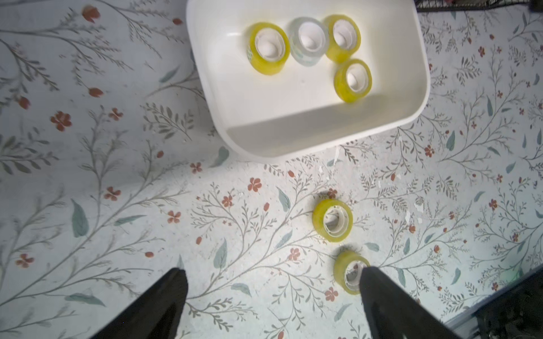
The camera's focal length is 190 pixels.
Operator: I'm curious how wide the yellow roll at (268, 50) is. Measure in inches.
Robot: Roughly 2 inches
